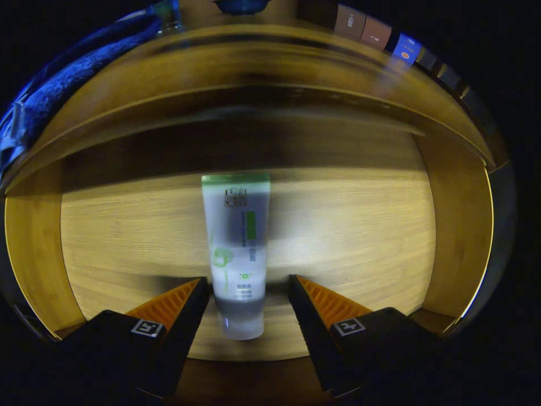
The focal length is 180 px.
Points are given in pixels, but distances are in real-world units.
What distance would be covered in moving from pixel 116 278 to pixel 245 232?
0.152m

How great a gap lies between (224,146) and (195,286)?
131mm

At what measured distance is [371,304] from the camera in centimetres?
15.0

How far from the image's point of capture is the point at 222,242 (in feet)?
0.363

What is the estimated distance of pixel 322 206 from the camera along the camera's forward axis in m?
0.150

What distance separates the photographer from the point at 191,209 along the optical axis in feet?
0.454

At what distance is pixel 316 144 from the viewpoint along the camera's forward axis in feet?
0.512

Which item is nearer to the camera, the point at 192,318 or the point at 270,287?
the point at 192,318

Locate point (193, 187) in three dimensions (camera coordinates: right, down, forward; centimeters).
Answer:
(-6.2, -1.5, 14.0)

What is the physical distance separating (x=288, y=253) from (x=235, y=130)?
0.127 m

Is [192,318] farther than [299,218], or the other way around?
[299,218]

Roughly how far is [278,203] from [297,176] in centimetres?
3.0

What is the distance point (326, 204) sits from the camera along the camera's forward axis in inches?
5.93

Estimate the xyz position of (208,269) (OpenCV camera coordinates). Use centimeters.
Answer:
(-4.9, 6.2, 13.5)

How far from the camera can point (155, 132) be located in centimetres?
13.8

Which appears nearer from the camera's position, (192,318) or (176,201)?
(192,318)

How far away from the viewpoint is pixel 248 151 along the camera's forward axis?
14.7 centimetres

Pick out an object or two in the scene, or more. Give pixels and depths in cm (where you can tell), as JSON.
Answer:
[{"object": "pulled-out wooden drawer", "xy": [138, 236], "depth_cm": 12.9}, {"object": "blue towel", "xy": [54, 89]}]
